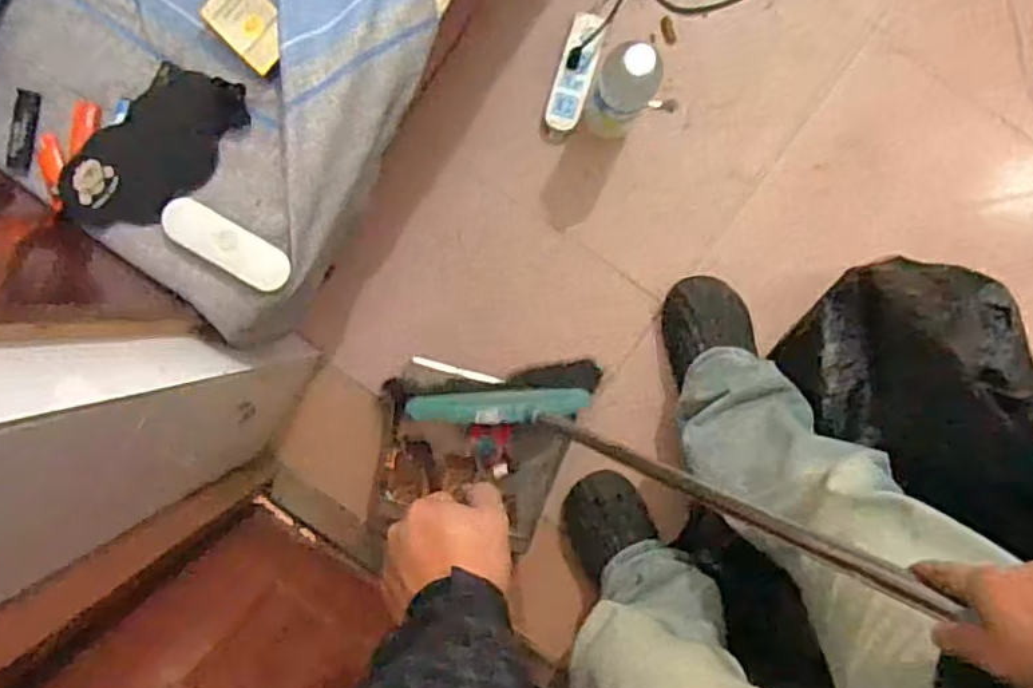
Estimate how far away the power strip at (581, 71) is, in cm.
112.8
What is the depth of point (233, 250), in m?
0.761
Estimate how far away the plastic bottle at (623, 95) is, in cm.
104.2
